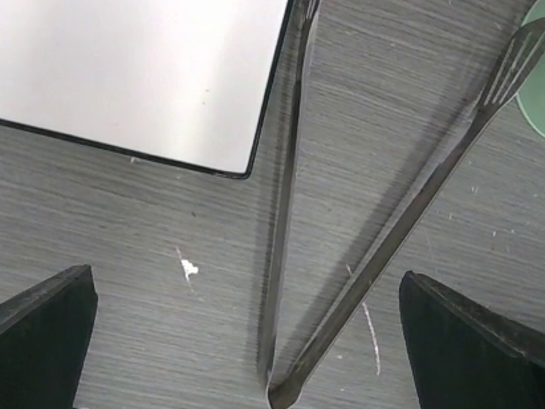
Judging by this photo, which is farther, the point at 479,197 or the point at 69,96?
the point at 479,197

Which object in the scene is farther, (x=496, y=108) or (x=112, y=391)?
(x=496, y=108)

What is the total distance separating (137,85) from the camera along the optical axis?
0.264 m

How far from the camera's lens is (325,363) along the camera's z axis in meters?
0.329

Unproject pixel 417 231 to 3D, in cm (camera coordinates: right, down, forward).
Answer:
(9.0, 1.7, 32.9)

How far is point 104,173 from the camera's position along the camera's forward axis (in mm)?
282

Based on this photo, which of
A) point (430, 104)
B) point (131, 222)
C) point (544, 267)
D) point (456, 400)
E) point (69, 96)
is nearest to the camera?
point (456, 400)

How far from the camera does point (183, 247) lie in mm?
298

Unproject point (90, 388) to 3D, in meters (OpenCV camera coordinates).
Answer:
(-0.107, 0.108, 0.298)

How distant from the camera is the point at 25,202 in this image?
275 millimetres

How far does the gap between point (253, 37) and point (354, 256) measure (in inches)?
5.59

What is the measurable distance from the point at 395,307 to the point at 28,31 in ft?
0.860

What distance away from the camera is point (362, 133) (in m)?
0.311

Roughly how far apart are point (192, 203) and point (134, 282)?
0.056m

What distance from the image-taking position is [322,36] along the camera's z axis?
29.7cm

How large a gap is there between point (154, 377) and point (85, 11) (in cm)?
20.6

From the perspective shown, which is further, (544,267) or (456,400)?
(544,267)

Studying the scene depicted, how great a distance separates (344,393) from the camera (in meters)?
0.335

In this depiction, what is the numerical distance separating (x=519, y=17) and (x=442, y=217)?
0.129 m

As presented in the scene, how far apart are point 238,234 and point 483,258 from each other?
163mm

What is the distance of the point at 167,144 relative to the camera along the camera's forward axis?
26.8 centimetres

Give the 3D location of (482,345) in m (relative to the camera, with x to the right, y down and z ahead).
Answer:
(0.039, 0.026, 0.097)

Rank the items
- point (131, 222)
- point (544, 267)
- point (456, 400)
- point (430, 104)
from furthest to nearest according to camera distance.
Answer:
point (544, 267) → point (430, 104) → point (131, 222) → point (456, 400)
